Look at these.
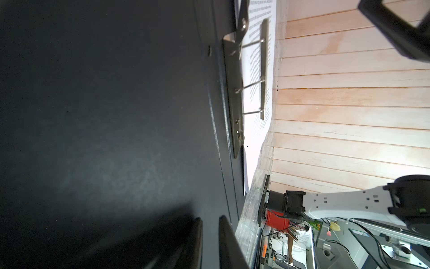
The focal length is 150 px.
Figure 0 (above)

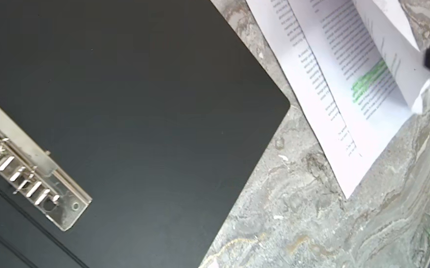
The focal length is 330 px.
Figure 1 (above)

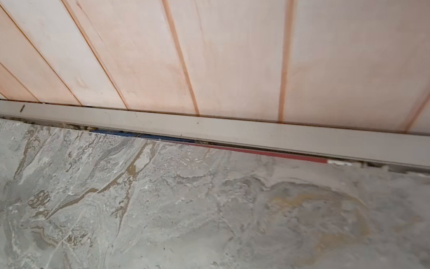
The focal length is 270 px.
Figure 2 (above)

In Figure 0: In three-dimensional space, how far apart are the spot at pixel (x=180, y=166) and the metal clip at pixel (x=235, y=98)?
approximately 61 mm

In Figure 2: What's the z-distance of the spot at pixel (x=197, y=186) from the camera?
approximately 194 mm

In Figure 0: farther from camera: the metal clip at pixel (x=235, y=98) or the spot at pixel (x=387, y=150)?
the spot at pixel (x=387, y=150)

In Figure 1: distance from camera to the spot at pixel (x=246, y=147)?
approximately 321 mm

